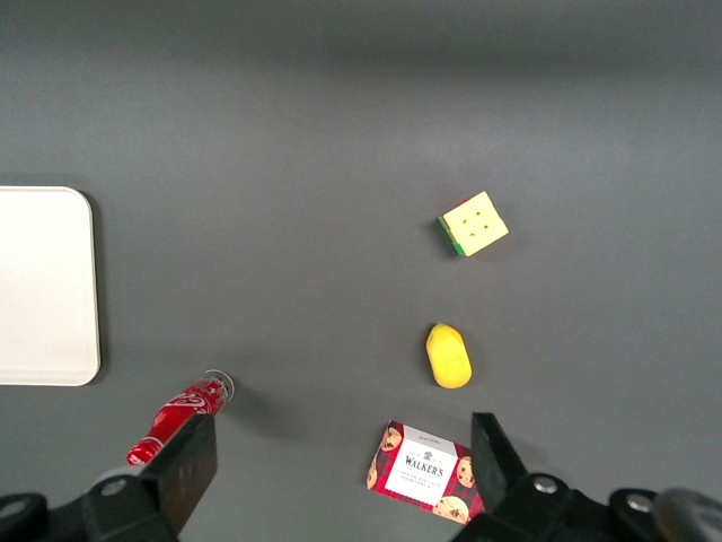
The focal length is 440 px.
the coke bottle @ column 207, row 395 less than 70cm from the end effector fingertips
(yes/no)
yes
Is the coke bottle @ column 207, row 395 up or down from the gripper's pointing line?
down
